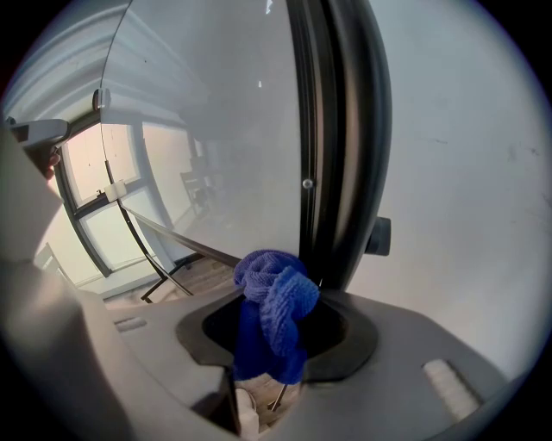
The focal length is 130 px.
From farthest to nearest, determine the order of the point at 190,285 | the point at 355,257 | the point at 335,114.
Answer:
the point at 190,285 → the point at 355,257 → the point at 335,114

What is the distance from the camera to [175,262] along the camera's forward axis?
3.806ft

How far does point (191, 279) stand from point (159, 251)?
44.5cm

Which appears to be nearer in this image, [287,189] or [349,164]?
[349,164]

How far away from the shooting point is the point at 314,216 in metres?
0.083

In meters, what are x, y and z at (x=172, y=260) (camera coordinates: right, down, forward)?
(-1.115, 0.456, 1.142)

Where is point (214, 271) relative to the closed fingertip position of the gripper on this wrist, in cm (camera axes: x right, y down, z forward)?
(-64.2, 50.4, 111.2)

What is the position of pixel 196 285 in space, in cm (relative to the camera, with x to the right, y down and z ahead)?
(-76.1, 63.7, 103.2)

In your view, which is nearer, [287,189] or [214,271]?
[287,189]

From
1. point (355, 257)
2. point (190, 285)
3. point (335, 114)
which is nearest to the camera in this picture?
point (335, 114)

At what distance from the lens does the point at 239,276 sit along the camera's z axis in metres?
0.100

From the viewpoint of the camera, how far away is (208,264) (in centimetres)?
129.1

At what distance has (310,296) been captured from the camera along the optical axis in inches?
2.76

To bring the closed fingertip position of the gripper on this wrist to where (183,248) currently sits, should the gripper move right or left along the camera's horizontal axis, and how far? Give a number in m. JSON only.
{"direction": "left", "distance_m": 1.006}

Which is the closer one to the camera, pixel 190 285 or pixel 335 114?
pixel 335 114

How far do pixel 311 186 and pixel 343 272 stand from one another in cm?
6.9

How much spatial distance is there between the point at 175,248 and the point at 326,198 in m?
1.584

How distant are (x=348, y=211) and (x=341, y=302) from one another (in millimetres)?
55

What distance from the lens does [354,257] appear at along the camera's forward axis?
8.0 cm

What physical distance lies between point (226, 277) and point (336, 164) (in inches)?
54.14

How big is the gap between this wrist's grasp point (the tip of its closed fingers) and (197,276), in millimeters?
1406

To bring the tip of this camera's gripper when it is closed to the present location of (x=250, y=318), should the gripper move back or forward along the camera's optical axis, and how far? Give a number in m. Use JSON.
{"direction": "back", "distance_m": 0.037}

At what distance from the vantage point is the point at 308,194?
0.080 metres

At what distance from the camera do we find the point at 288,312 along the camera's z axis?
0.062 meters

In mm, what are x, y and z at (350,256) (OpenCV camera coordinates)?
(50, 26, 80)

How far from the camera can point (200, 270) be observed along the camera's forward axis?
1216 millimetres

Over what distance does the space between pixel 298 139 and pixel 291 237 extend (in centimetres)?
6.7
